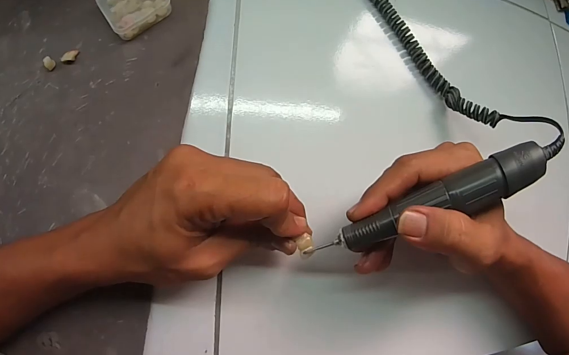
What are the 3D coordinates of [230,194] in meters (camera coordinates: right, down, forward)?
(-0.027, 0.009, 0.176)

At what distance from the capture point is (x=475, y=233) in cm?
18.0

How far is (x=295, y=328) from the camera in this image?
262 mm

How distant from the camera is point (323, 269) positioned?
26.7cm

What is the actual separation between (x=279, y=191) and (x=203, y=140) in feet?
0.358

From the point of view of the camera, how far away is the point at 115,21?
0.821 feet

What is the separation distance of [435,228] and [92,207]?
0.248m

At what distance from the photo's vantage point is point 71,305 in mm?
241

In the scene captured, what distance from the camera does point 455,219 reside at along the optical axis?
6.99 inches

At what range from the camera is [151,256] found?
0.183 meters

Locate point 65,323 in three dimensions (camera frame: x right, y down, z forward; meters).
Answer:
(-0.186, 0.129, 0.238)

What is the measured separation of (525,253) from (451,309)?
82mm

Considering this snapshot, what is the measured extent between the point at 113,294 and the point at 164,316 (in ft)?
0.152

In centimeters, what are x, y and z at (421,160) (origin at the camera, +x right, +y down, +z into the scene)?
(8.6, -1.0, 20.7)

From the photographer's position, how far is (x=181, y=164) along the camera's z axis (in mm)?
185

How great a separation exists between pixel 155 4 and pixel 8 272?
0.808 ft

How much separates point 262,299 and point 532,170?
216 mm

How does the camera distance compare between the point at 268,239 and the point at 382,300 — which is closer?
the point at 268,239

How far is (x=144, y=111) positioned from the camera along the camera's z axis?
25.8 cm
